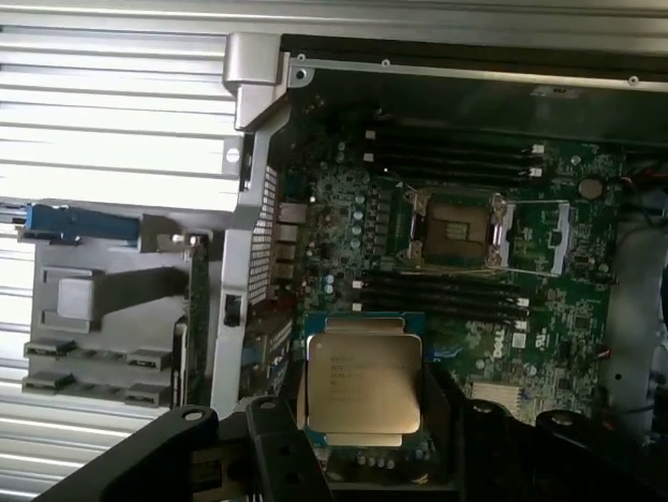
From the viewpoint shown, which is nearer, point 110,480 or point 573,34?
point 110,480

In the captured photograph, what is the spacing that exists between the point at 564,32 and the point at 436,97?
0.208 meters

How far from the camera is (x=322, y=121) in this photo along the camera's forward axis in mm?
394

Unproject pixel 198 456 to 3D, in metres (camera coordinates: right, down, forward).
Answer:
(-0.030, 0.045, 0.092)

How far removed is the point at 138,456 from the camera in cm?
7.9

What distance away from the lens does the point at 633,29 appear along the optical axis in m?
0.396

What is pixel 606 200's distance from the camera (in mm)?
382

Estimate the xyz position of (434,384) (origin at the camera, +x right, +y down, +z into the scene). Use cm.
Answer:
(3.0, 4.0, 12.6)

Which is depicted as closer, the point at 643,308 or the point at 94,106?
the point at 643,308

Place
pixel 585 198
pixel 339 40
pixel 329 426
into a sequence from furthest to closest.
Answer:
pixel 585 198 → pixel 339 40 → pixel 329 426

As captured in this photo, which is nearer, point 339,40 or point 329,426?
point 329,426

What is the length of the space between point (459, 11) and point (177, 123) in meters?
0.301

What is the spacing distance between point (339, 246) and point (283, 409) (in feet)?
0.991

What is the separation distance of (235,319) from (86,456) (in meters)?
0.332

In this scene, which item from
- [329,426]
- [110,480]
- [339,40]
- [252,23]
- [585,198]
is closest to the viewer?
[110,480]

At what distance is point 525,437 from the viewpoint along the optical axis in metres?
0.098

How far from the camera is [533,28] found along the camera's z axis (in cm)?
40.4

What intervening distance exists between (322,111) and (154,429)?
0.314 meters

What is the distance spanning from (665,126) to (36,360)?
0.609m

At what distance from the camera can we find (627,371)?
0.382 meters

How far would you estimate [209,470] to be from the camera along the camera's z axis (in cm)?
9.4

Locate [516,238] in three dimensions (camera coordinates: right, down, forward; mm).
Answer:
(168, -11, 389)

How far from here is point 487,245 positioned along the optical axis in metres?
0.388
